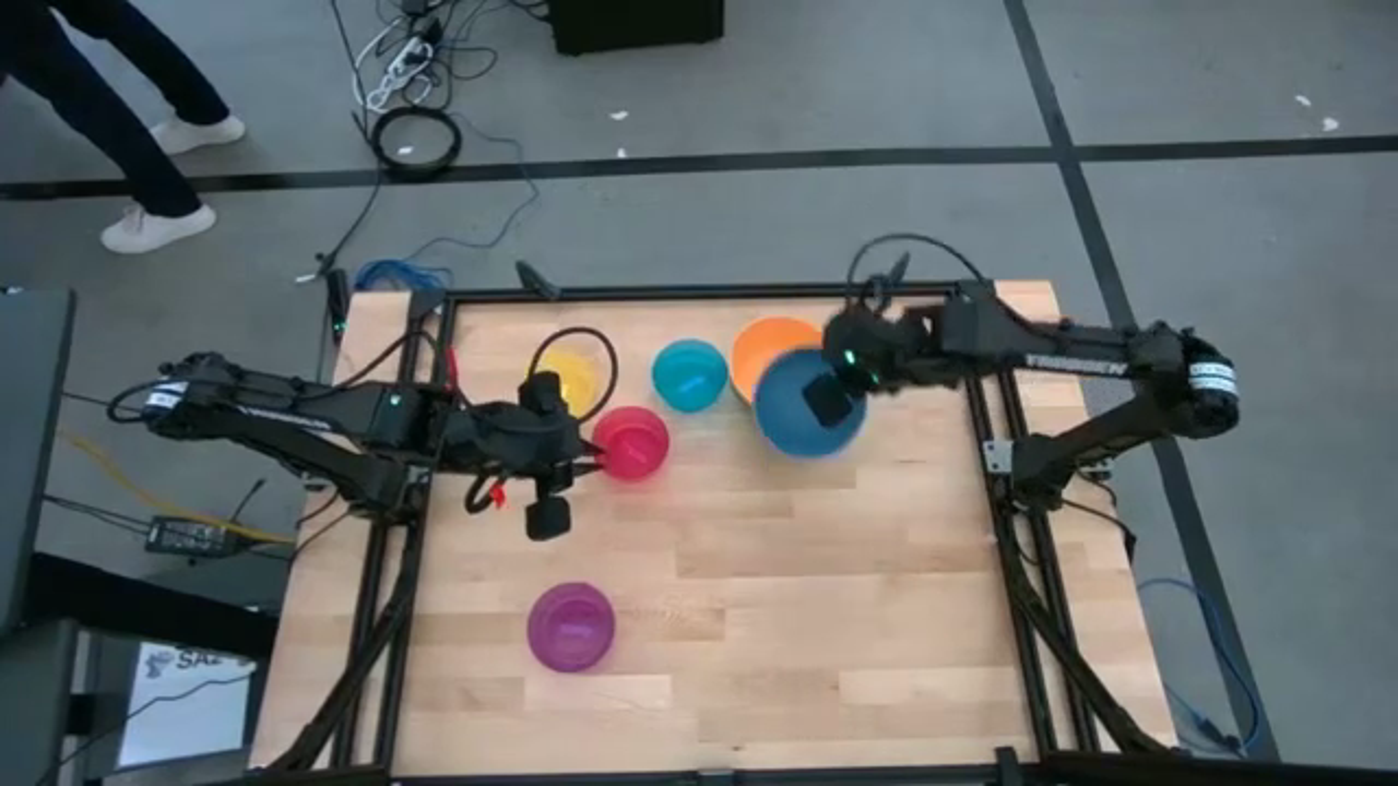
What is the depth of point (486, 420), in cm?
64.6
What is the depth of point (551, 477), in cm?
77.1
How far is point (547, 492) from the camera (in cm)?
77.3
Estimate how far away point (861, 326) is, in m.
0.721
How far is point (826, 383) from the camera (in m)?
0.844
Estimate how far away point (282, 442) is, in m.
0.805
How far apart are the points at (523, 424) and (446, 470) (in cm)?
10.7
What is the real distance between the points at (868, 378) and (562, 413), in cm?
36.4
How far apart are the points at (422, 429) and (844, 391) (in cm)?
47.9
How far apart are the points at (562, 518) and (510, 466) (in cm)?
7.9
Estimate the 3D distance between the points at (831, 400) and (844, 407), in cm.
1.9
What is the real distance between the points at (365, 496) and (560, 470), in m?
0.293
